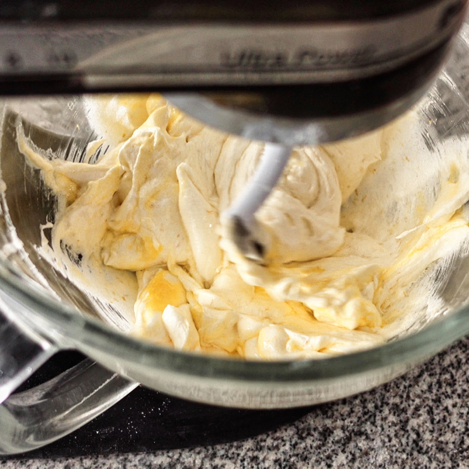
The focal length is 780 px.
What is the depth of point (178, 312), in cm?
54.8
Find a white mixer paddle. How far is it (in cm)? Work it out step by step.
Position in the image: (253, 201)
Edge pixels: (239, 250), (275, 144)
Apparent size = sqrt((275 - 239)^2 + (250 - 144)^2) = 112 px
Actual size ≈ 6.5 cm
Distance = focal length * actual size / apparent size = 780 * 6.5 / 112 = 45.3 cm
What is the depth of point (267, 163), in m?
0.415
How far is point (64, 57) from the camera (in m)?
0.328
